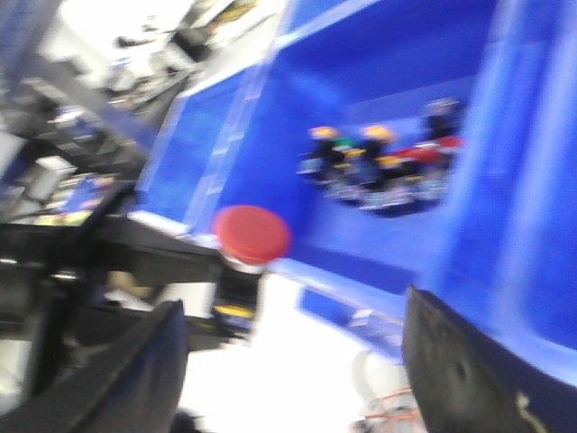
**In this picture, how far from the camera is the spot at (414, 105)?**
612 millimetres.

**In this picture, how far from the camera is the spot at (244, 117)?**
654 millimetres.

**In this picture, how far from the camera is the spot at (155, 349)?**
93 millimetres.

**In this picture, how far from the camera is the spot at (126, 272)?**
269 millimetres.

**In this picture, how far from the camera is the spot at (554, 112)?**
256 millimetres.

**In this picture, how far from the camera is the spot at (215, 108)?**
1036 millimetres.

